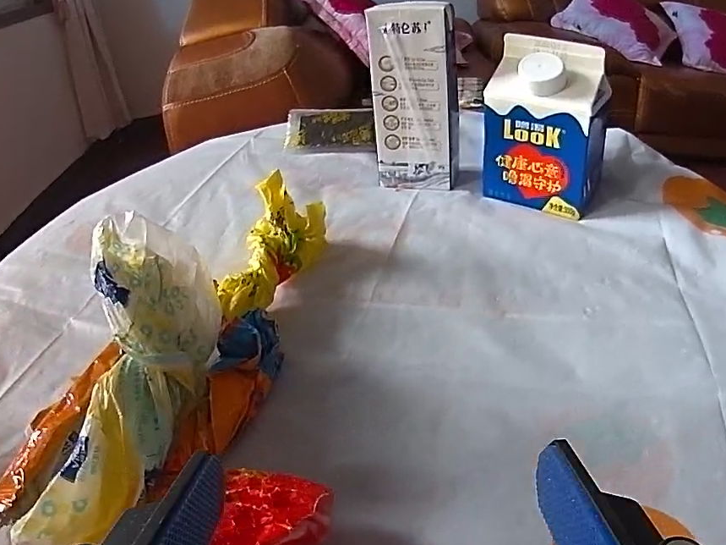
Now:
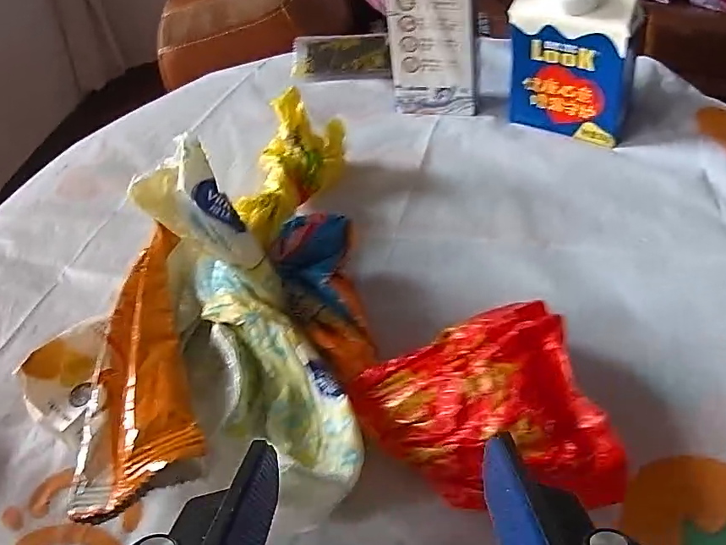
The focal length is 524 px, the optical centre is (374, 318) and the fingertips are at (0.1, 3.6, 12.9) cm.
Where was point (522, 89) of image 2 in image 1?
[495, 165]
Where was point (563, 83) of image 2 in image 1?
[532, 160]
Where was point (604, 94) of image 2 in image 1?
[569, 170]
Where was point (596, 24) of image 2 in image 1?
[562, 104]
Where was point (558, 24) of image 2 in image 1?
[527, 104]
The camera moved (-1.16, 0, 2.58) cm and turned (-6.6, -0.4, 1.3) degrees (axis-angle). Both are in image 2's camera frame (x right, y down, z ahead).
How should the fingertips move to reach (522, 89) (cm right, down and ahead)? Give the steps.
Match in image 1: (495, 165)
Lens distortion: too large to triangulate
Depth by eye ≈ 29.7 cm
Right of the camera ≈ 9.3 cm
Down from the camera ≈ -14.4 cm
Offset = (right, down, depth) - fingertips = (9.3, -14.4, 29.7) - (0.1, 3.6, 12.9) = (9.2, -18.0, 16.8) cm
Is that point where the fingertips would close? no
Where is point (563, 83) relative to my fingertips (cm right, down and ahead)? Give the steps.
Match in image 1: (532, 160)
Lens distortion: too large to triangulate
Depth by eye ≈ 27.9 cm
Right of the camera ≈ 11.4 cm
Down from the camera ≈ -14.2 cm
Offset = (right, down, depth) - fingertips = (11.4, -14.2, 27.9) - (0.1, 3.6, 12.9) = (11.3, -17.8, 15.0) cm
Is that point where the fingertips would close? no
